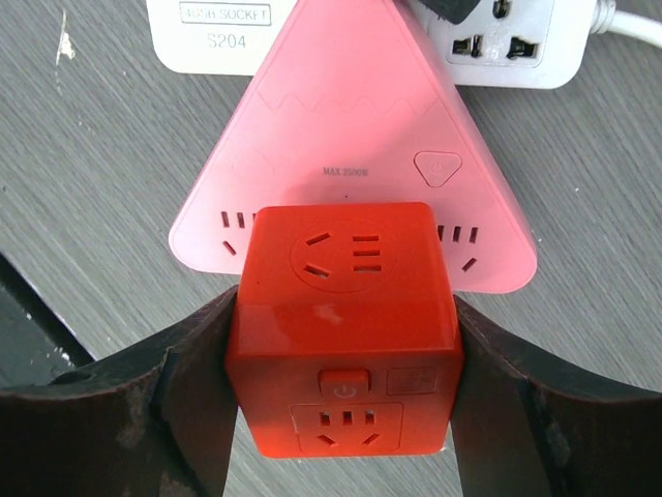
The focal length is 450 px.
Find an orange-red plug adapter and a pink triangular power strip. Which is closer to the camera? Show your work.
Orange-red plug adapter: pixel (347, 357), depth ≈ 10.6 cm
Pink triangular power strip: pixel (350, 129), depth ≈ 14.8 cm
Compare the depths: 10.6 < 14.8
Closer: orange-red plug adapter
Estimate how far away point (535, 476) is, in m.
0.070
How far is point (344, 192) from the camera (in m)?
0.158
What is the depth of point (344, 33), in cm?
13.4
